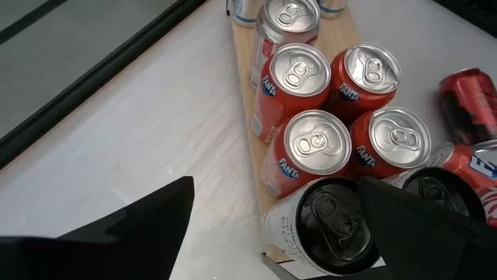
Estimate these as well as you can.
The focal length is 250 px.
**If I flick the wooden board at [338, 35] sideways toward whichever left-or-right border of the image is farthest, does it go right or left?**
left

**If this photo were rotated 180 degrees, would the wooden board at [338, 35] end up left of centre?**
yes

